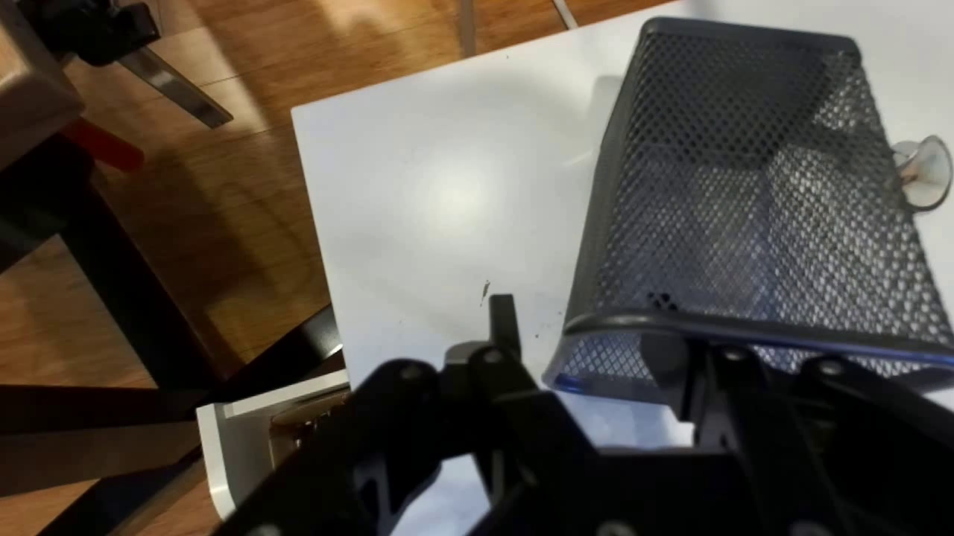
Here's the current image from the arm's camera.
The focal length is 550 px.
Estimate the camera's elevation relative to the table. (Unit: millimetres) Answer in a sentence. The camera is at 225 millimetres.
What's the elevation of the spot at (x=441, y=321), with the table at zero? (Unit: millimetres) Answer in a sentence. Its height is 0 millimetres.
